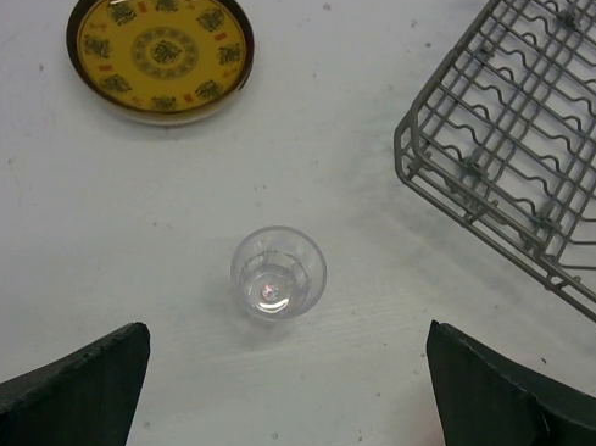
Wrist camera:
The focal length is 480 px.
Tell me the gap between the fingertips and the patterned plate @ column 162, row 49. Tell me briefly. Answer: It measures 35.8 cm.
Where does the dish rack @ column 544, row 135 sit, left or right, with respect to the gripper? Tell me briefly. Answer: right
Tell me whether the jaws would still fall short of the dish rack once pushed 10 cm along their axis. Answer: yes
